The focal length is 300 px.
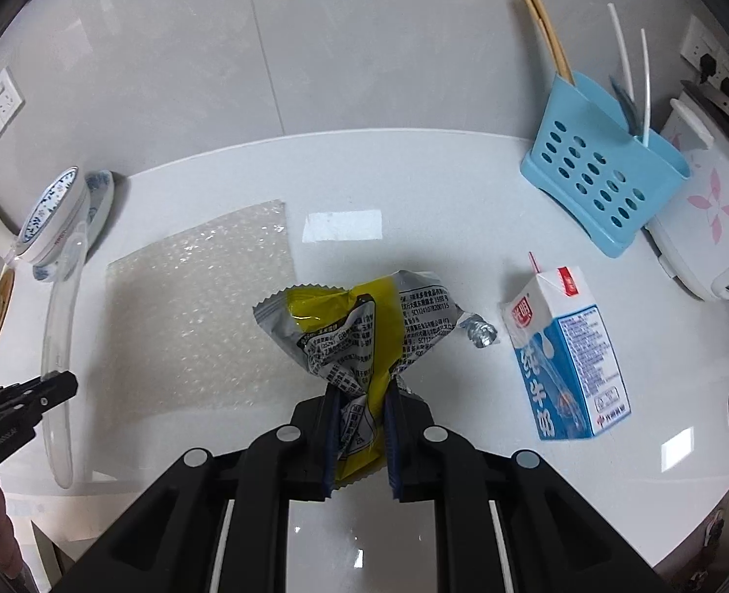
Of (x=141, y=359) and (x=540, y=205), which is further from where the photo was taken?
(x=540, y=205)

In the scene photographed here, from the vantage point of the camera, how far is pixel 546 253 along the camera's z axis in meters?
0.247

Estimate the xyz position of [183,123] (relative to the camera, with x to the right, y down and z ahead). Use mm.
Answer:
(-227, -219, 282)

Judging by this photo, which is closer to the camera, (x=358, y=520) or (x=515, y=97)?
(x=358, y=520)

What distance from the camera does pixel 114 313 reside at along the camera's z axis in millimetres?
235

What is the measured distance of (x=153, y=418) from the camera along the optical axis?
0.635 ft

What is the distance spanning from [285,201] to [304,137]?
0.112 m

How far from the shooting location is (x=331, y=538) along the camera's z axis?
0.513 ft

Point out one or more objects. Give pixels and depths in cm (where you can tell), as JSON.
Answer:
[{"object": "white appliance", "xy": [699, 199]}, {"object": "small crumpled foil scrap", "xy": [477, 329]}, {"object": "blue perforated utensil holder", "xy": [602, 190], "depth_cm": 21.1}]

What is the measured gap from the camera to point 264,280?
242 millimetres

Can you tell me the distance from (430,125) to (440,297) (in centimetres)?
29.7

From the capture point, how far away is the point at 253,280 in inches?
9.53

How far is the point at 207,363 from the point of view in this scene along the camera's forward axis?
0.212 m

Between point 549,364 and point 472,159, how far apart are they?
0.243 metres

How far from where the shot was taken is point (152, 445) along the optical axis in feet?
0.600

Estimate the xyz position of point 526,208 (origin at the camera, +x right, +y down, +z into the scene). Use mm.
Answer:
(166, -91, 270)

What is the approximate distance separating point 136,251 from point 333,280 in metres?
0.237

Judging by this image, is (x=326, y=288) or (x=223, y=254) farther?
(x=223, y=254)
